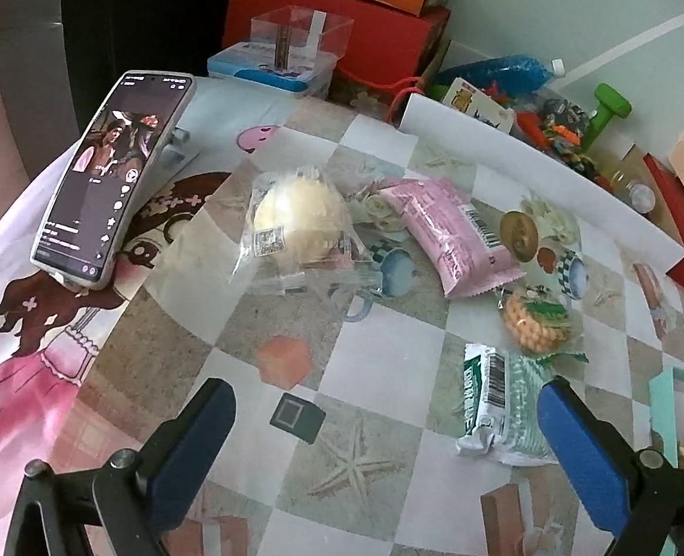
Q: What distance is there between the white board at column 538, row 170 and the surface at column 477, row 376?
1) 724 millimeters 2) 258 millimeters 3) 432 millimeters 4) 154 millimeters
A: 2
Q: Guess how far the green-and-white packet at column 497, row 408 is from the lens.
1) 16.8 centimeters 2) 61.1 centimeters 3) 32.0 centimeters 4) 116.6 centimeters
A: 1
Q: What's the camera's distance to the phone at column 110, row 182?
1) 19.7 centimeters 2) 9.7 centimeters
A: 1
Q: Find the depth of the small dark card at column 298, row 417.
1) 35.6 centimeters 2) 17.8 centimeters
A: 2
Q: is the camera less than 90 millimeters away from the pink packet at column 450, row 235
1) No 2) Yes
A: 1
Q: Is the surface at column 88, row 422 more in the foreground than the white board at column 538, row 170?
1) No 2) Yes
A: 2
